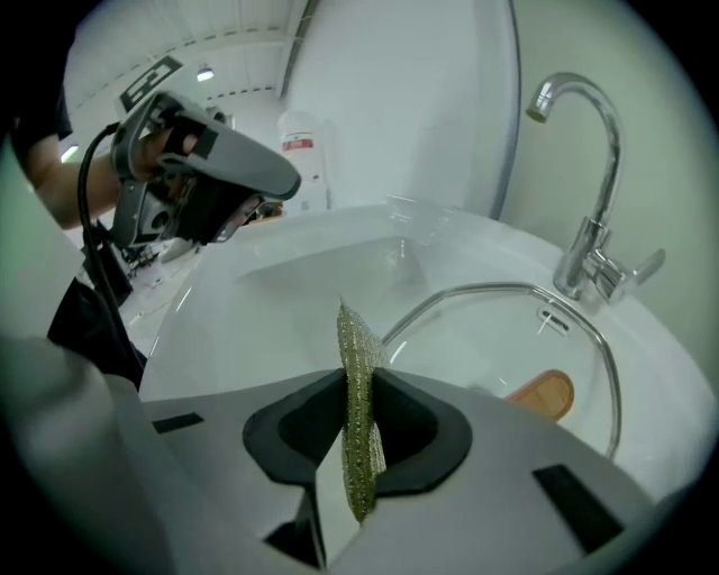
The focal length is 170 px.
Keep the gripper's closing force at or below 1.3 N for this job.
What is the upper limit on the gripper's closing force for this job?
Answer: 1.3 N
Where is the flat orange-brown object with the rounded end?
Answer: It is in the white basin, below the tap.
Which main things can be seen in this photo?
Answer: A white basin, a tap, a gripper holding a greenish sparkly item, an orange-brown object, and a person's arm with a grey handheld device are in view.
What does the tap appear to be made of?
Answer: Shiny chrome-like metal
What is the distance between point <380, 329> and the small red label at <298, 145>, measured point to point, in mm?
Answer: 1197 mm.
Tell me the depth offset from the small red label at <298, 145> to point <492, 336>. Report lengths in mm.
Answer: -636 mm.
